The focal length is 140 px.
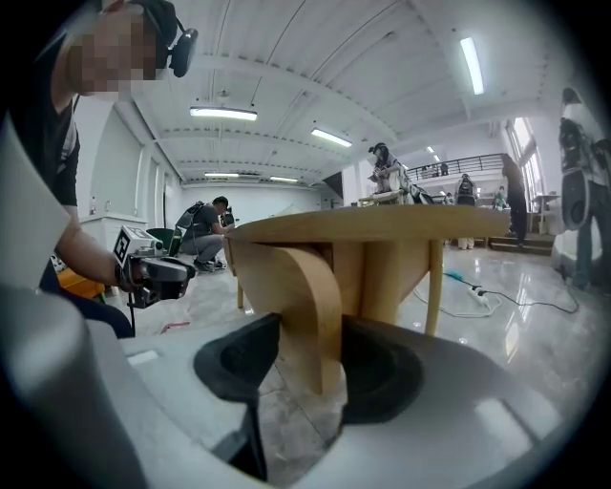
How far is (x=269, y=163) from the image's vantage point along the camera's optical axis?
4682mm

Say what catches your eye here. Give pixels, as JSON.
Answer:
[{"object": "power strip", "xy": [477, 297]}, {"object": "table leg", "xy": [435, 277]}]

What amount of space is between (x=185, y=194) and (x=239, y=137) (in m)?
3.18

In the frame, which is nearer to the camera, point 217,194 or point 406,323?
point 406,323

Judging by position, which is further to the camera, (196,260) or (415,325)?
(196,260)

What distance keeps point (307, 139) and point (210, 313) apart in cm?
431.6

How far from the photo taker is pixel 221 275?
4.915 feet

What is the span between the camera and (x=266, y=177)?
5201 millimetres

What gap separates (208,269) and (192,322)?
121.2 centimetres

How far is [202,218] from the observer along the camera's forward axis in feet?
5.18

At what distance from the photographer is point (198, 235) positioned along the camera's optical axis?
5.067ft

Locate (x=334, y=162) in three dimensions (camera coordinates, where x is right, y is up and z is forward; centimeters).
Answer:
(105.3, 306.4, 494.4)

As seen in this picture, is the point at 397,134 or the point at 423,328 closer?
the point at 423,328

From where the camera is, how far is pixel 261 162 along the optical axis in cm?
455.0

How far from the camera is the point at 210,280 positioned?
132.2 centimetres

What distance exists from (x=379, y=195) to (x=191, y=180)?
632.0 cm

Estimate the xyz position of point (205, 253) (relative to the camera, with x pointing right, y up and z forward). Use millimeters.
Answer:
(-1248, -115, 1570)

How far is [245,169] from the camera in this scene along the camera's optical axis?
4.48 meters
